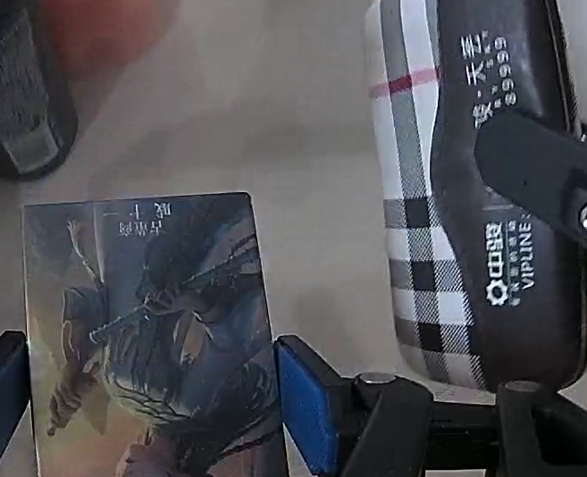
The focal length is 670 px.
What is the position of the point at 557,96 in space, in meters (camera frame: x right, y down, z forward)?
(0.058, -0.029, 0.135)

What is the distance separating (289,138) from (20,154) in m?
0.10

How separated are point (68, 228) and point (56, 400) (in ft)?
0.12

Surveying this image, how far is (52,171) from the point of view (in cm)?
22.9

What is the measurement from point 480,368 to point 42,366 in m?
0.10

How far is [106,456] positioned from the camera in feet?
0.40

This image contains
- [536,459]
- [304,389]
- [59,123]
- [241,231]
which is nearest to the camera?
[536,459]

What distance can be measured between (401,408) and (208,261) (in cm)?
6.1

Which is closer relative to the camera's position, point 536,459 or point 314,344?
point 536,459

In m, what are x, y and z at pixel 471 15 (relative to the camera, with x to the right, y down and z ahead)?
(0.042, -0.049, 0.143)

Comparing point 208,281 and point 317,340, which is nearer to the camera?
point 208,281

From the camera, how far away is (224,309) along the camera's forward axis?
0.456ft

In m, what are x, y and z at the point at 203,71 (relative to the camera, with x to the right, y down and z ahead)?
(-0.034, -0.065, 0.253)

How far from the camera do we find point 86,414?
12.4 cm

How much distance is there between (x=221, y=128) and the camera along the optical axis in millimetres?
249

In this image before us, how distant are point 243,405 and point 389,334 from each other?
0.12 metres

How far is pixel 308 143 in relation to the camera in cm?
25.5

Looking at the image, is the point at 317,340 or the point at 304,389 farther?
the point at 317,340

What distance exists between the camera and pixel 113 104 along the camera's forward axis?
24.3cm

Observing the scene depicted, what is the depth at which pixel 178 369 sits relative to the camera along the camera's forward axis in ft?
0.43

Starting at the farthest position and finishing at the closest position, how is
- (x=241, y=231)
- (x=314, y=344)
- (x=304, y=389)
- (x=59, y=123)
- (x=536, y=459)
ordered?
(x=314, y=344) → (x=59, y=123) → (x=241, y=231) → (x=304, y=389) → (x=536, y=459)

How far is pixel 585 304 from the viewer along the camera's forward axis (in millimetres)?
139
